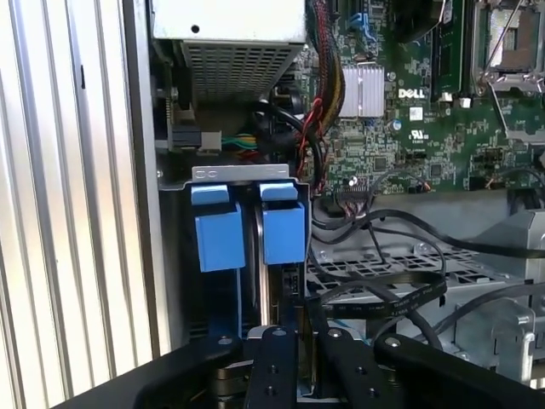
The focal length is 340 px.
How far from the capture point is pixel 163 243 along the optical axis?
141 mm

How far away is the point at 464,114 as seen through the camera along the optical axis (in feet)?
1.047

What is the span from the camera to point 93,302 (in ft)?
0.989

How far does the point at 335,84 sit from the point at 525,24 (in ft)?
0.780

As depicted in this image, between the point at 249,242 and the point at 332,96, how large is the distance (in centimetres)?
12.1

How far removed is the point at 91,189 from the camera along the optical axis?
29.1 cm

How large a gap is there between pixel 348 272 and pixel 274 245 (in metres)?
0.151

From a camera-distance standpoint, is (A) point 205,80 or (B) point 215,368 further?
(A) point 205,80

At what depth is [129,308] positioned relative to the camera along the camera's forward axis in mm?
309

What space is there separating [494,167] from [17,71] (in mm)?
435

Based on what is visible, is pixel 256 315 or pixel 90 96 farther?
pixel 90 96

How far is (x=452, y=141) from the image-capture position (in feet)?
1.052

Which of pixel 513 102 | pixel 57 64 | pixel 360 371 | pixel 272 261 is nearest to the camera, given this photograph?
pixel 360 371

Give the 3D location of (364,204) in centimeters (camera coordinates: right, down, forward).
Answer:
(8.6, -0.4, 31.0)

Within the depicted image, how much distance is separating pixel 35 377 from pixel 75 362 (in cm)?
3.4

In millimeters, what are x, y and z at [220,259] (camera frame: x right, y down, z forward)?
(-24, 23, 156)

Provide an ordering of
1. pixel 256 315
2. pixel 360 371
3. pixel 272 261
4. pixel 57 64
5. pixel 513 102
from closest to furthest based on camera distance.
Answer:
1. pixel 360 371
2. pixel 272 261
3. pixel 256 315
4. pixel 57 64
5. pixel 513 102

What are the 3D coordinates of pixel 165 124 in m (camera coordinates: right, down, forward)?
(-0.049, -0.039, 0.155)

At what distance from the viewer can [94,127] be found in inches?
11.26

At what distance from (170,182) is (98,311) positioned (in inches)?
8.39

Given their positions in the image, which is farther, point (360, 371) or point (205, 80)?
point (205, 80)

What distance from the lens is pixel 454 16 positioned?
281 mm

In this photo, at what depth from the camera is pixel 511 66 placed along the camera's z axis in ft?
1.044
